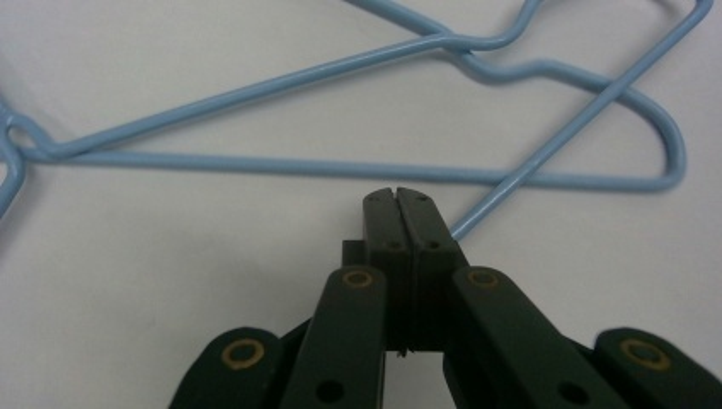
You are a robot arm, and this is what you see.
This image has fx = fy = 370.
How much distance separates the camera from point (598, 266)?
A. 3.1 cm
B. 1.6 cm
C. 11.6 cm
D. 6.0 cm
C.
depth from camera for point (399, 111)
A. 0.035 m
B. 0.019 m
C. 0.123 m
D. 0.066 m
C.
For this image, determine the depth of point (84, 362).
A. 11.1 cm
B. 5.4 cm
A.
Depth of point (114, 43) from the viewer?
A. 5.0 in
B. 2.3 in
A.
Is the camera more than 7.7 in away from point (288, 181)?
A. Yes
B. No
B.
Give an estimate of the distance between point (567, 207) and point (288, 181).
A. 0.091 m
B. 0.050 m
A.
